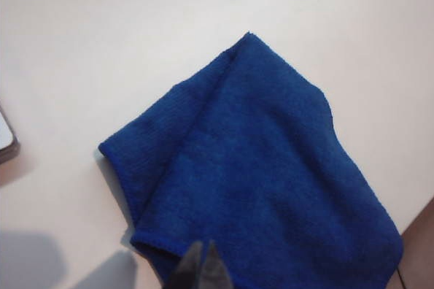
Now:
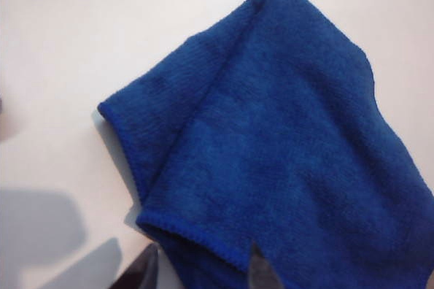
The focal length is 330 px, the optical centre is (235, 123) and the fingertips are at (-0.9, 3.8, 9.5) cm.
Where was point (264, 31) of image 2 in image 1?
[236, 78]
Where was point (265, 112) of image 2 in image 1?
[238, 145]
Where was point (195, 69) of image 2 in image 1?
[180, 112]
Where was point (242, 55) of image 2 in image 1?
[218, 99]
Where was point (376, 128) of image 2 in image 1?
[331, 156]
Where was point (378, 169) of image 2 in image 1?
[335, 191]
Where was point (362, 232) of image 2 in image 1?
[322, 245]
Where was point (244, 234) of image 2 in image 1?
[220, 249]
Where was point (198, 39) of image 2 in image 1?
[181, 87]
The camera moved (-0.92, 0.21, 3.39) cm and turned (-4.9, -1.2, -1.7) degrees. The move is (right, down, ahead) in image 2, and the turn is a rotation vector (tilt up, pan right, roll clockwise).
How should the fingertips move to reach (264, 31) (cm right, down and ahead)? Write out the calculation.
In image 1: (236, 78)
Lens distortion: small
With the camera's turn undone = (236, 78) rotated by (4.9, 1.2, 1.7) degrees = (245, 49)
Parallax in x = 245 - 264 = -19 px
Pixels from centre = 245 - 235 = 10 px
Depth = (focal length · move right - pixels from centre · move ahead) / parallax = (330 · (-0.92) - 10 · 3.39) / (-19) = (-303.6 - 33.9) / (-19) = -337.5 / (-19) = 17.8 cm
Right of the camera = (x - centre x) · depth / focal length = (264 - 235) · 17.8 / 330 = 1.6 cm
Down from the camera = (y - centre y) · depth / focal length = (31 - 123) · 17.8 / 330 = -5.0 cm
Offset = (right, down, depth) - fingertips = (1.6, -5.0, 17.8) - (-0.9, 3.8, 9.5) = (2.5, -8.8, 8.3) cm
Is that point where the fingertips would close? no
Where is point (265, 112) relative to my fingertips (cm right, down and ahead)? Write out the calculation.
In image 1: (238, 145)
Lens distortion: small
With the camera's turn undone = (238, 145) rotated by (4.9, 1.2, 1.7) degrees = (245, 117)
Parallax in x = 245 - 265 = -20 px
Pixels from centre = 245 - 235 = 10 px
Depth = (focal length · move right - pixels from centre · move ahead) / parallax = (330 · (-0.92) - 10 · 3.39) / (-20) = (-303.6 - 33.9) / (-20) = -337.5 / (-20) = 16.9 cm
Right of the camera = (x - centre x) · depth / focal length = (265 - 235) · 16.9 / 330 = 1.5 cm
Down from the camera = (y - centre y) · depth / focal length = (112 - 123) · 16.9 / 330 = -0.6 cm
Offset = (right, down, depth) - fingertips = (1.5, -0.6, 16.9) - (-0.9, 3.8, 9.5) = (2.4, -4.4, 7.4) cm
Is that point where the fingertips would close? no
